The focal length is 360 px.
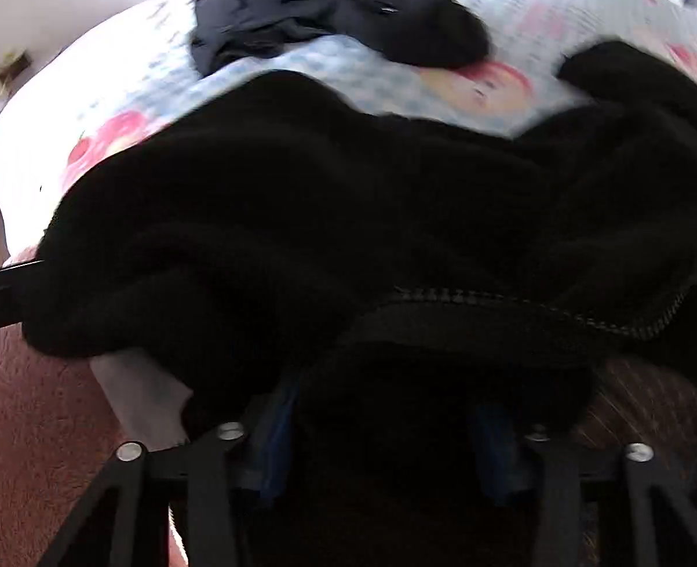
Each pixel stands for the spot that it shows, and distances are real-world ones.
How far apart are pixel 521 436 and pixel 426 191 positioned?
0.106 m

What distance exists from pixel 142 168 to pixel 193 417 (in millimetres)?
88

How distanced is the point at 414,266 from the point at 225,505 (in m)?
0.098

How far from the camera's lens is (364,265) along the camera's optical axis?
11.8 cm

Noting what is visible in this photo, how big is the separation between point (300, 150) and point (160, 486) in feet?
0.366

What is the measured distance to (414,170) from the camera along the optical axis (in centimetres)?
14.8

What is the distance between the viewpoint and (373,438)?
9.8cm

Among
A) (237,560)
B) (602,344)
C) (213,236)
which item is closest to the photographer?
(237,560)

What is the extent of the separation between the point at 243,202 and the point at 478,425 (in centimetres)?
9.8

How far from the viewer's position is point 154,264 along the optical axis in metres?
0.106

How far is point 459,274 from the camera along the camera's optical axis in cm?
12.9

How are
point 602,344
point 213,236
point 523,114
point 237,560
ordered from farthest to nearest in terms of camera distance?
point 523,114 → point 213,236 → point 602,344 → point 237,560

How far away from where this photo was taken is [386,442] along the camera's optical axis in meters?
0.098

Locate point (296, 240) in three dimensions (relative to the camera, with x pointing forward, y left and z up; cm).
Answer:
(11.5, 1.7, 1.4)

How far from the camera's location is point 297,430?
0.313ft

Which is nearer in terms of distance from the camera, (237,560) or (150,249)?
(237,560)

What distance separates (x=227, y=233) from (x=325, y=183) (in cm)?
3.8

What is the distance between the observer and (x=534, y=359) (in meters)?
0.078

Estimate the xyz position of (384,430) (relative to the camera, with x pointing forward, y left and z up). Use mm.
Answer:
(98, -10, -43)

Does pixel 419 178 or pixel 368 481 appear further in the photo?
pixel 419 178

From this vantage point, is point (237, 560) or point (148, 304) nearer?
point (237, 560)

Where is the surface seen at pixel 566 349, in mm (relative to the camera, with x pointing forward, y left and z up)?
(78, -55, -17)

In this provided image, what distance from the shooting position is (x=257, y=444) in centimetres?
7.7
